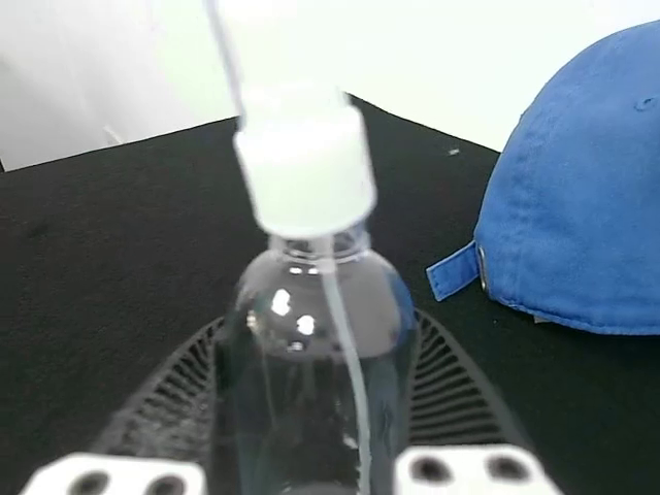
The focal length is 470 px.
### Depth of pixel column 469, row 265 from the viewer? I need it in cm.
The depth is 23.6 centimeters.

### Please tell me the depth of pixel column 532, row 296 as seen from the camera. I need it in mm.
Depth: 210 millimeters.

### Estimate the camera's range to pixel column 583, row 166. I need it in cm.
Roughly 19.0 centimeters.

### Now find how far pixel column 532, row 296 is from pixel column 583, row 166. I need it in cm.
About 6.0 centimeters.

